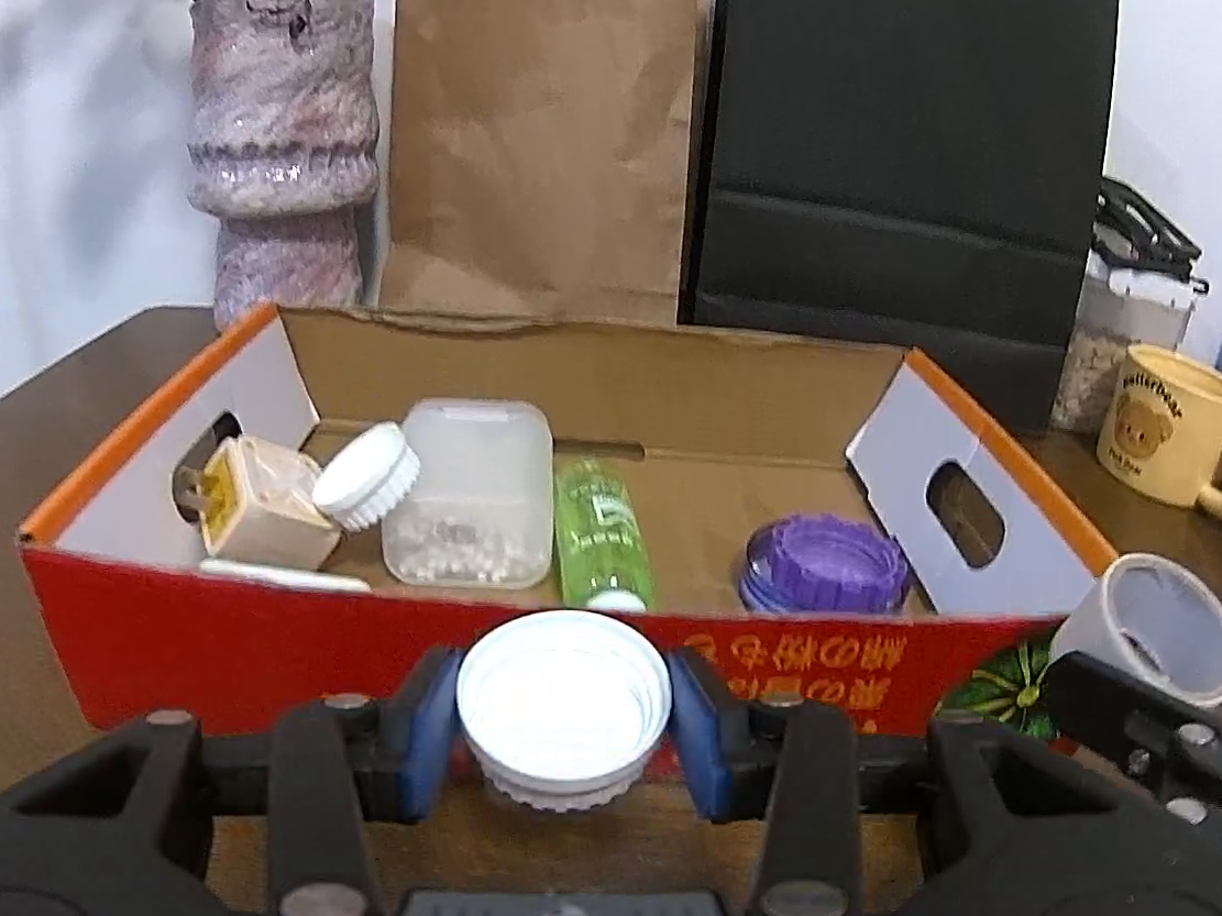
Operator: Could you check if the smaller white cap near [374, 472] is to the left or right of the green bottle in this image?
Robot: Left.
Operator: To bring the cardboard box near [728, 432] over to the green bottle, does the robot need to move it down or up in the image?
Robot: Down.
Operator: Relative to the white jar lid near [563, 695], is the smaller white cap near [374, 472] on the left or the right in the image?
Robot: Left.
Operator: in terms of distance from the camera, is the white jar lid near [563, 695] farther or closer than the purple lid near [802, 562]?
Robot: Closer.
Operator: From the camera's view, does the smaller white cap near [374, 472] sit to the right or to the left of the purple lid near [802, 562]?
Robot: Left.
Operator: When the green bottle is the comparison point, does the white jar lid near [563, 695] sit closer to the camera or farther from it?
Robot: Closer.
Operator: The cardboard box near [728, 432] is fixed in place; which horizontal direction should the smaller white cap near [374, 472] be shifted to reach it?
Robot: Right.
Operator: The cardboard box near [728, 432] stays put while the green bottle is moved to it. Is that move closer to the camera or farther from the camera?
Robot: Farther.
